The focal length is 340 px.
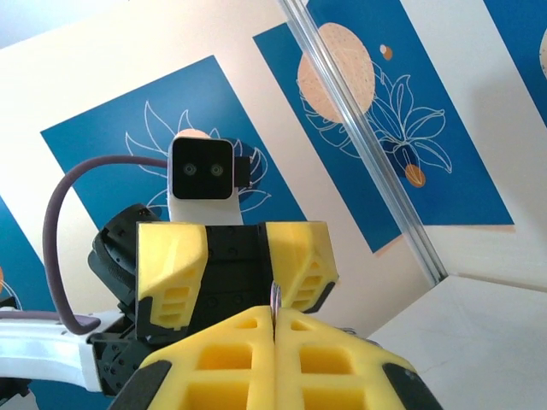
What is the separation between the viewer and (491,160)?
22.80 inches

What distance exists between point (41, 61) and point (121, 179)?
300 millimetres

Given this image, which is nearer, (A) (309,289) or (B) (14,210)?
(A) (309,289)

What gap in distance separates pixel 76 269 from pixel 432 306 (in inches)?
30.21

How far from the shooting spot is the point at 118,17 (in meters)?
0.748

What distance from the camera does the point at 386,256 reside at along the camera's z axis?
85.4 centimetres

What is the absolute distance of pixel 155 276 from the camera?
0.136 m

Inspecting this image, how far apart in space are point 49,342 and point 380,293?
2.375 ft

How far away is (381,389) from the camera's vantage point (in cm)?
5.6

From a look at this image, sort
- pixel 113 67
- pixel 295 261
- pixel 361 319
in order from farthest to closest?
1. pixel 361 319
2. pixel 113 67
3. pixel 295 261

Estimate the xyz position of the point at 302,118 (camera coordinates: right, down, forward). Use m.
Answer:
(0.077, -0.214, 0.830)

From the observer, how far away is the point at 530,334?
0.528m

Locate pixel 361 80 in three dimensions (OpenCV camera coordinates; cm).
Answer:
(20.8, -28.6, 77.0)

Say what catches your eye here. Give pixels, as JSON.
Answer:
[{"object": "thin ring", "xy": [273, 299]}]

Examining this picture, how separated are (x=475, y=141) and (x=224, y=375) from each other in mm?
660

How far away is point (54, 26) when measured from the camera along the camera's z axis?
0.716 metres

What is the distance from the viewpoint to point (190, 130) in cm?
76.6

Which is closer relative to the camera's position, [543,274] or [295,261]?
[295,261]
